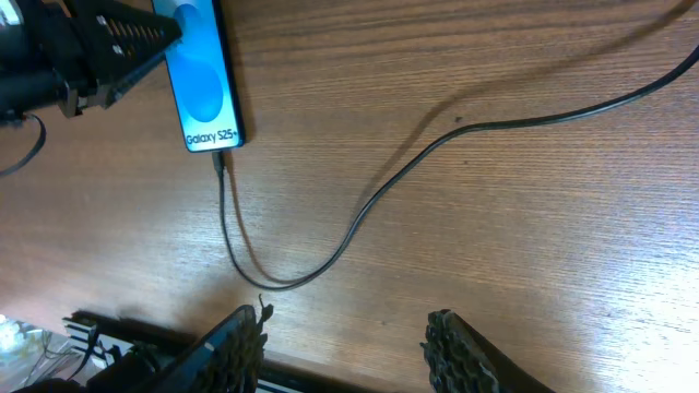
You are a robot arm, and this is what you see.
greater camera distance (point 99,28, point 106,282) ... Point 106,282.
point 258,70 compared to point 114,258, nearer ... Point 258,70.
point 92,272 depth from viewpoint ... 0.517 m.
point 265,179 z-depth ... 0.339 m.
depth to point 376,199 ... 0.296 m.
